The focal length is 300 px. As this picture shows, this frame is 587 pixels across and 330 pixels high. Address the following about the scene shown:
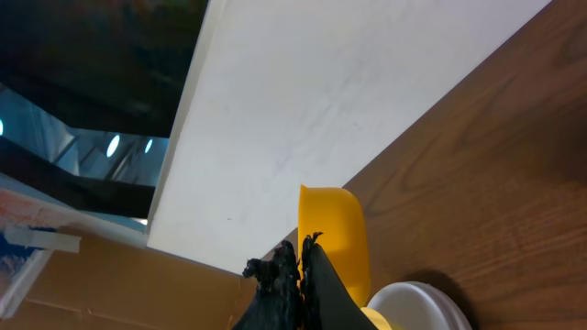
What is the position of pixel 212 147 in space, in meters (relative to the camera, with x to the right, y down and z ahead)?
(-0.161, -0.033, 0.611)

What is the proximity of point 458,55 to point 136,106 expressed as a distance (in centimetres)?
75.6

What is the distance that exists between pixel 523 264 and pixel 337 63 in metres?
0.334

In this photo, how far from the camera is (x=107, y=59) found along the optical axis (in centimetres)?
70.9

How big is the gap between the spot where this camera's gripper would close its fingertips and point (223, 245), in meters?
0.881

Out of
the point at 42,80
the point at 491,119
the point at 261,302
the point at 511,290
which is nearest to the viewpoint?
the point at 261,302

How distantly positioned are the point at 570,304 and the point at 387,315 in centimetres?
16.4

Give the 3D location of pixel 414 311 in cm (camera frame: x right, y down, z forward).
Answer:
(12.9, 15.5, 30.9)

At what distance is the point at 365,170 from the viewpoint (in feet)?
1.930

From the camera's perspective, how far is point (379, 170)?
0.544m

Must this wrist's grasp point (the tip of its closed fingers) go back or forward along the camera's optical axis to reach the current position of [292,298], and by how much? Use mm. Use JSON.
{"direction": "back", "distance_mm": 28}

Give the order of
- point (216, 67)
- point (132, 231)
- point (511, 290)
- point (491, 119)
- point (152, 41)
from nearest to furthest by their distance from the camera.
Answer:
1. point (511, 290)
2. point (491, 119)
3. point (216, 67)
4. point (152, 41)
5. point (132, 231)

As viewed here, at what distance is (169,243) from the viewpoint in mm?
963

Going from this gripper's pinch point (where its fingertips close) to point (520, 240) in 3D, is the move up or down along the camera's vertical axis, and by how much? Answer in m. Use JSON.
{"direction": "down", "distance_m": 0.039}

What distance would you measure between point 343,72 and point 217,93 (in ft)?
0.708

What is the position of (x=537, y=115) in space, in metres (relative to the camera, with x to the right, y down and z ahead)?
(0.264, -0.051, 0.315)

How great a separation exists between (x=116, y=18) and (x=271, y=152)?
17.60 inches

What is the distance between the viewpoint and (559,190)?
268 millimetres

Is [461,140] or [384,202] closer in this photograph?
[461,140]

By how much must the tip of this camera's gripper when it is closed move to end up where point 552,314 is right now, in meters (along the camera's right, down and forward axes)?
(0.211, 0.087, 0.143)

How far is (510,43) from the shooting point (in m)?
0.387

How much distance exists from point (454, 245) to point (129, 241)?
0.974 m

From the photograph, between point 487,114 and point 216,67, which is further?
point 216,67

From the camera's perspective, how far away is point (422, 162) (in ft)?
1.469

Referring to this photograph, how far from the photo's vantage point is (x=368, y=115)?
508mm

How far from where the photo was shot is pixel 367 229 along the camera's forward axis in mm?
506

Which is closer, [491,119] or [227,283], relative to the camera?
[491,119]
